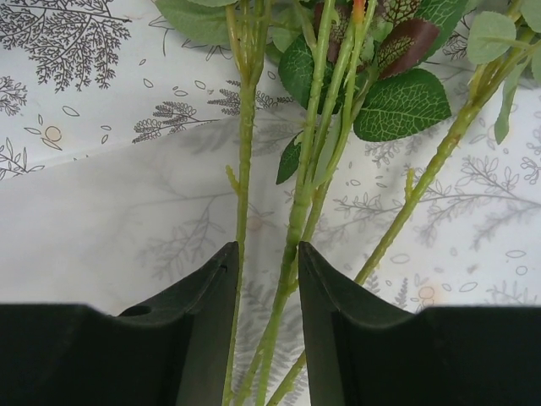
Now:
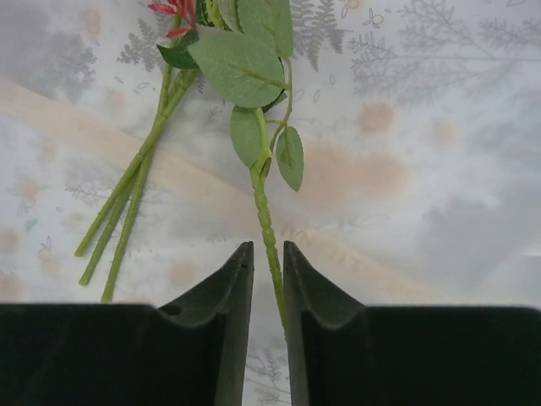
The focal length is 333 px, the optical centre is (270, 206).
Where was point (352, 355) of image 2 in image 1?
on the gripper
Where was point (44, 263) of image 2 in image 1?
out of view
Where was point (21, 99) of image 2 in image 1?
out of view
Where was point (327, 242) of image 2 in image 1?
out of view
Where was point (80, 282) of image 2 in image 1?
out of view
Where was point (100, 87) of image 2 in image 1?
out of view
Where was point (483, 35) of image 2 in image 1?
out of view
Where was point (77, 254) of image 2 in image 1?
out of view
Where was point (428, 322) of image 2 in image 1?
on the gripper
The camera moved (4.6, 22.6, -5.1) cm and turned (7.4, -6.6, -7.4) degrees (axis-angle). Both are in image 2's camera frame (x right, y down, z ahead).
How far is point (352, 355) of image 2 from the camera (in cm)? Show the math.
Match in image 1: it moves with the camera, so can't triangulate
Estimated depth: about 3.5 cm
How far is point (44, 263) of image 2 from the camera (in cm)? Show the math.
Match in image 1: out of view, so can't triangulate
Estimated depth: about 24.8 cm
